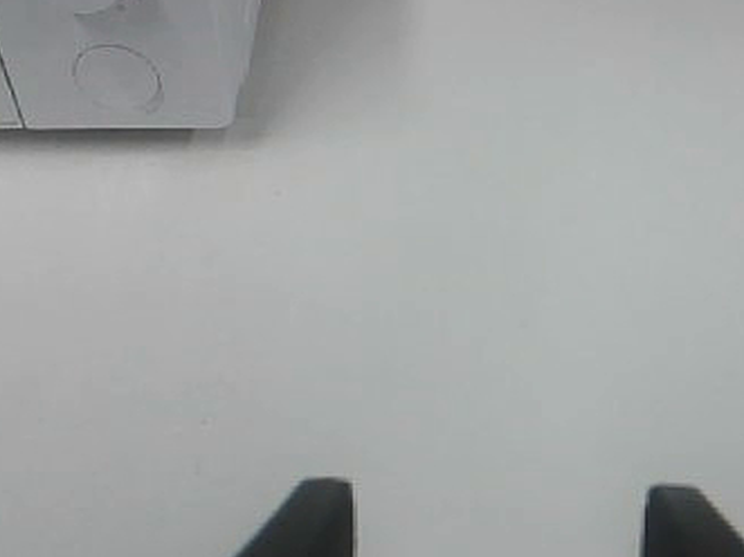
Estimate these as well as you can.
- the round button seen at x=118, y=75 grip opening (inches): 1.4
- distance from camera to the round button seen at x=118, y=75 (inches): 19.3
